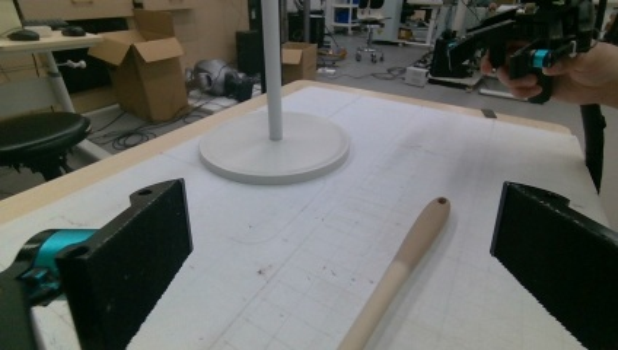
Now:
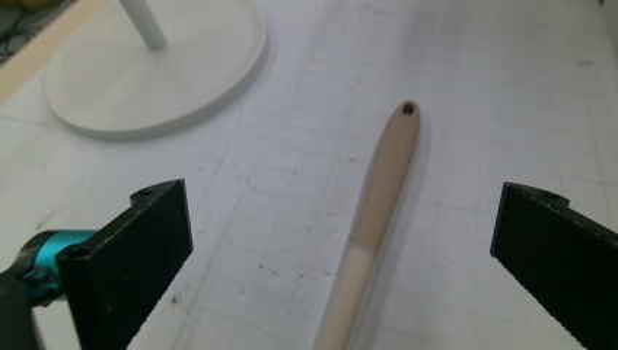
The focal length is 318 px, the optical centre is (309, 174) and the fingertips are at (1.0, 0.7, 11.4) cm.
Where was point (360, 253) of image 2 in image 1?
[400, 265]
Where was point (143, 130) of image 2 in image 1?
[257, 177]
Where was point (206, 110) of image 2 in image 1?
[301, 176]
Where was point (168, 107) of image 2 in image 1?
[277, 169]
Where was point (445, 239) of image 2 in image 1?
[461, 281]
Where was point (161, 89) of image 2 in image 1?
[273, 160]
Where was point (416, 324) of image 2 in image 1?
[434, 325]
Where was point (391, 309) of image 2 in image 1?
[416, 312]
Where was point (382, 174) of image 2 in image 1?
[419, 229]
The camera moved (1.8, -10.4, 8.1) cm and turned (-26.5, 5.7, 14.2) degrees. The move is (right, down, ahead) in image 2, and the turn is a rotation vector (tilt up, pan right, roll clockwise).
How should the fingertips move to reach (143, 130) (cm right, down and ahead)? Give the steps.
Same point in image 1: (257, 177)
Lens distortion: small
With the camera's turn undone = (257, 177) rotated by (26.5, -5.7, -14.2) degrees = (199, 39)
Parallax in y = 39 - 130 = -91 px
Pixels from centre = 39 - 174 = -135 px
Depth = (focal length * move down - pixels from centre * move ahead) / parallax = (318 * (-10.4) - (-135) * 8.1) / (-91) = (-3307.2 - (-1093.5)) / (-91) = -2213.7 / (-91) = 24.3 cm
Right of the camera = (x - centre x) * depth / focal length = (143 - 309) * 24.3 / 318 = -12.7 cm
Down from the camera = (y - centre y) * depth / focal length = (130 - 174) * 24.3 / 318 = -3.4 cm
From the fingertips = (right, down, depth) - fingertips = (-12.7, -3.4, 24.3) - (1.0, 0.7, 11.4) = (-13.7, -4.1, 12.9) cm
Between the fingers? no
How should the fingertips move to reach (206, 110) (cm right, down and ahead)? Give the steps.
Same point in image 1: (301, 176)
Lens distortion: small
With the camera's turn undone = (301, 176) rotated by (26.5, -5.7, -14.2) degrees = (247, 25)
Parallax in y = 25 - 110 = -85 px
Pixels from centre = 25 - 174 = -149 px
Depth = (focal length * move down - pixels from centre * move ahead) / parallax = (318 * (-10.4) - (-149) * 8.1) / (-85) = (-3307.2 - (-1206.9)) / (-85) = -2100.3 / (-85) = 24.7 cm
Right of the camera = (x - centre x) * depth / focal length = (206 - 309) * 24.7 / 318 = -8.0 cm
Down from the camera = (y - centre y) * depth / focal length = (110 - 174) * 24.7 / 318 = -5.0 cm
From the fingertips = (right, down, depth) - fingertips = (-8.0, -5.0, 24.7) - (1.0, 0.7, 11.4) = (-9.0, -5.7, 13.3) cm
Between the fingers? no
